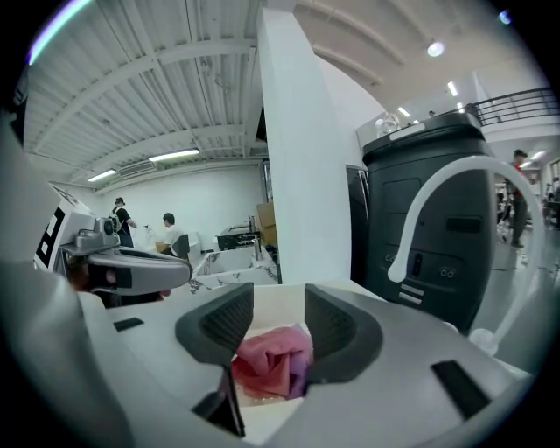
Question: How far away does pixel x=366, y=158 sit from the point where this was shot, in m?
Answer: The camera sees pixel x=366, y=158 at a depth of 0.489 m.

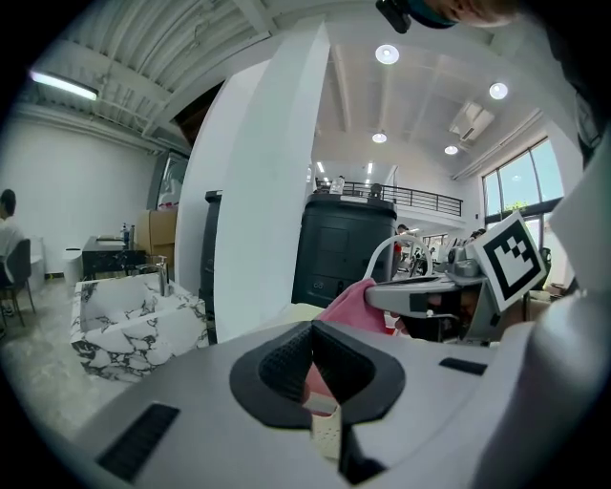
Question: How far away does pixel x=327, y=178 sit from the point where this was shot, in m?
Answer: The camera sees pixel x=327, y=178 at a depth of 6.119 m.

